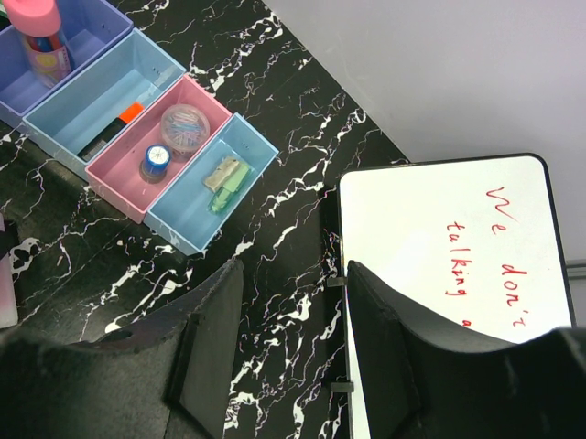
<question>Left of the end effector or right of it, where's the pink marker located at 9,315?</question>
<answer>Left</answer>
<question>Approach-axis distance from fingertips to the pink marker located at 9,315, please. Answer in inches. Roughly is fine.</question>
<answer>3 inches</answer>
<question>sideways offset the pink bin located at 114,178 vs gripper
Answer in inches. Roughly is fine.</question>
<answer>9 inches left</answer>
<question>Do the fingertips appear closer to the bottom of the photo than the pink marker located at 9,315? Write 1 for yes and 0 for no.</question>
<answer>0</answer>
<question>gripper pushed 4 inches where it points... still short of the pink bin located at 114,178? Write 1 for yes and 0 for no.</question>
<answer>1</answer>
